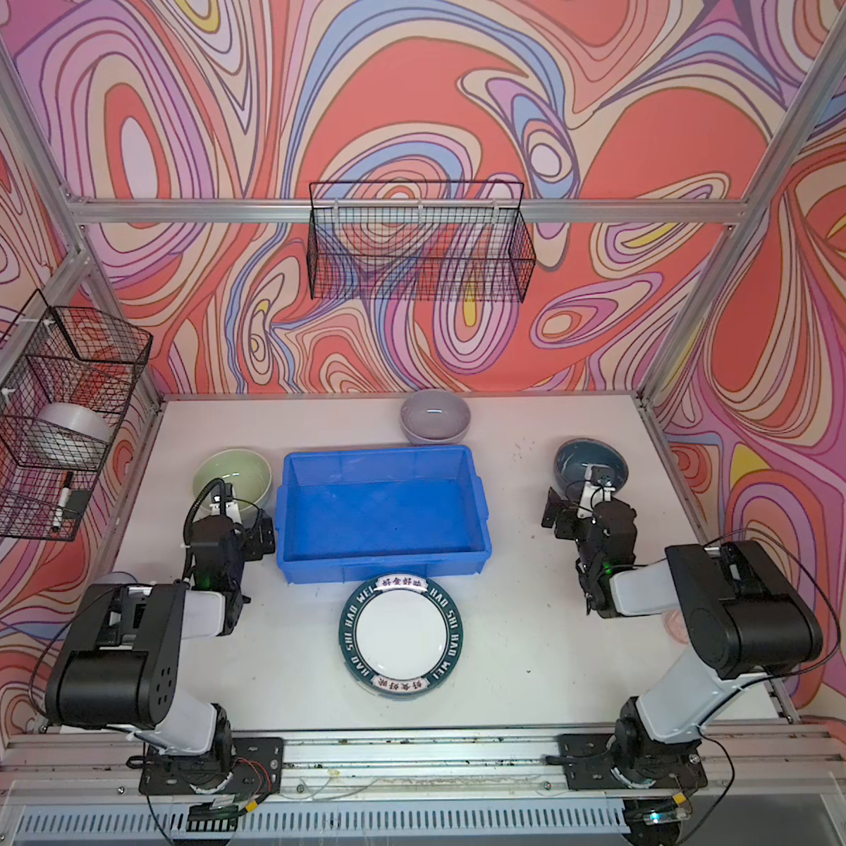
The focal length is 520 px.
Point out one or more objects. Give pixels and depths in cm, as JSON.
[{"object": "grey purple bowl", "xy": [437, 416], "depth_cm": 115.8}]
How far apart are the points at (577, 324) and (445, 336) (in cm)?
29.6
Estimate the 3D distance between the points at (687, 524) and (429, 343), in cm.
65.2
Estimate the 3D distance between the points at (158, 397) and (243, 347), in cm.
25.7
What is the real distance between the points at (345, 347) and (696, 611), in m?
0.87
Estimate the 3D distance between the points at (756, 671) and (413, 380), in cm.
88.8
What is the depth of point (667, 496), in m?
1.07
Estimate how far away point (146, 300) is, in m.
1.07
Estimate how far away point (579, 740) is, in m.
0.77
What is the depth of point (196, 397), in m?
1.27
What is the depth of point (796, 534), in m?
0.83
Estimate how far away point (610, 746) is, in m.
0.75
